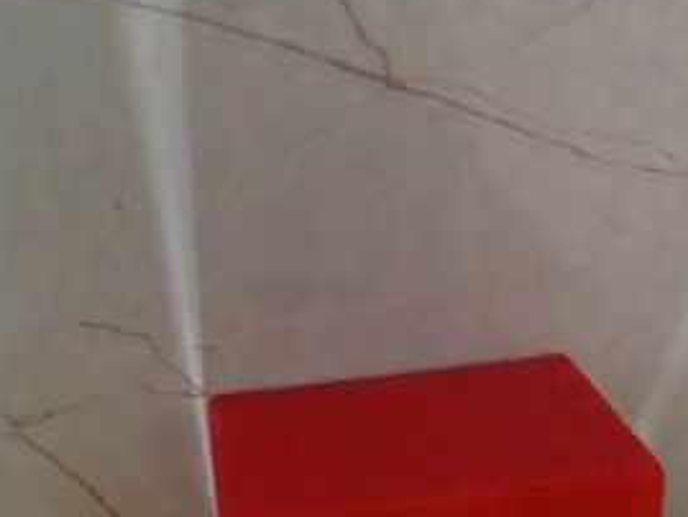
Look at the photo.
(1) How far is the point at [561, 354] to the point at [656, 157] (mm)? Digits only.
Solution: 19
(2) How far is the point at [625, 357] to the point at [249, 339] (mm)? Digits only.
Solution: 33
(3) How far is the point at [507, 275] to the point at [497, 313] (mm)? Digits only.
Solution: 3
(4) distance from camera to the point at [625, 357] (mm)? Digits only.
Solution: 88
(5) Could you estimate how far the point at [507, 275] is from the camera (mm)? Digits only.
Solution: 83
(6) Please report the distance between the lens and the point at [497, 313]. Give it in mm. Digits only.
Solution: 84
